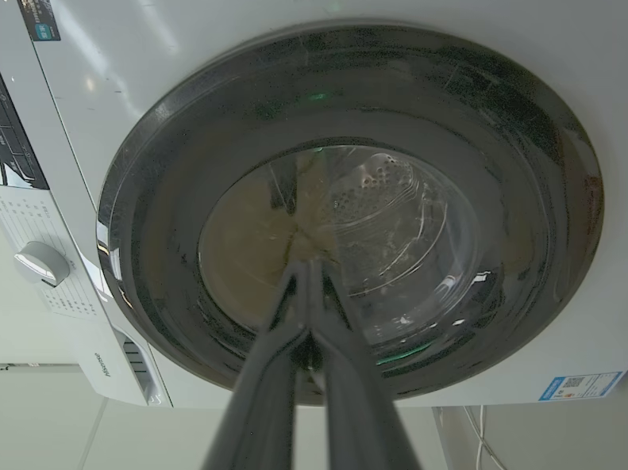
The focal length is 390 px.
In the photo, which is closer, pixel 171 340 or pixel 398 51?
pixel 398 51

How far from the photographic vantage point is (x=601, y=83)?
34.3 cm

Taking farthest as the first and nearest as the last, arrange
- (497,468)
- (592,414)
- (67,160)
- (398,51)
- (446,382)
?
1. (497,468)
2. (592,414)
3. (446,382)
4. (67,160)
5. (398,51)

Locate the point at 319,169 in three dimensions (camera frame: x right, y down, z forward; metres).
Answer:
(0.005, -0.068, 0.407)

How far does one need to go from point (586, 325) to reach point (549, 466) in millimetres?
527

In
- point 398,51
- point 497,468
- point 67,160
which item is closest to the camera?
point 398,51

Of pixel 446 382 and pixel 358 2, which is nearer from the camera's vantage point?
pixel 358 2

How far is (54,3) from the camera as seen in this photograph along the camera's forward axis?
0.29 m

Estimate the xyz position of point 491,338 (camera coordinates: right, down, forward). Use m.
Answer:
(0.214, 0.126, 0.478)

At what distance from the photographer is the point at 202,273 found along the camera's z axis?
427mm

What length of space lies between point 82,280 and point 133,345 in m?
0.12

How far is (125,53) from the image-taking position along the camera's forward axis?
1.019 feet

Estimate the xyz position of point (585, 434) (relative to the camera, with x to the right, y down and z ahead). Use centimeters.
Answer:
(51.5, 38.0, 72.8)

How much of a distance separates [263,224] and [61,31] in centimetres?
24.4

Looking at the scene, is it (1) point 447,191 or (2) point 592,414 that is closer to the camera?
(1) point 447,191

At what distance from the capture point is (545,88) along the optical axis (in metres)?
0.33

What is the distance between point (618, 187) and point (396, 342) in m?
0.30

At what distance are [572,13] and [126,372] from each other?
0.65 m

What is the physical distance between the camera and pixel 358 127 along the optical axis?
318mm

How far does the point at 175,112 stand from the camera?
0.30 meters

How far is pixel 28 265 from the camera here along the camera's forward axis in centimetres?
42.6

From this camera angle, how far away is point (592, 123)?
362 mm

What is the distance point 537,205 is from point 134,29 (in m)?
0.37
